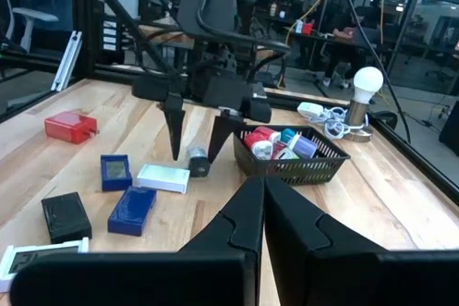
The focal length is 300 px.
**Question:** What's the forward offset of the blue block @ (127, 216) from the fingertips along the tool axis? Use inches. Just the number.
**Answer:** 6.5

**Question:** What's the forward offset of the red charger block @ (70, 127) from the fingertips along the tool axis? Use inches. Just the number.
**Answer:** 12.7

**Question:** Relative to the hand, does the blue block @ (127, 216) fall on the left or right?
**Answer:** left

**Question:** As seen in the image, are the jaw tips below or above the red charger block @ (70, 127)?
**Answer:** below

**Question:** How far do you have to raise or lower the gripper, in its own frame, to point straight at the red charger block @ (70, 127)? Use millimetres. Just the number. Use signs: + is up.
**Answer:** -76

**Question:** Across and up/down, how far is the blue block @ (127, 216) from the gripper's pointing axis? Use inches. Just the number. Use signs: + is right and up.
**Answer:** [-5.0, -4.8]

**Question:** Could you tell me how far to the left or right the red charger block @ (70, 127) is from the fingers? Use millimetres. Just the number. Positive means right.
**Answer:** -261

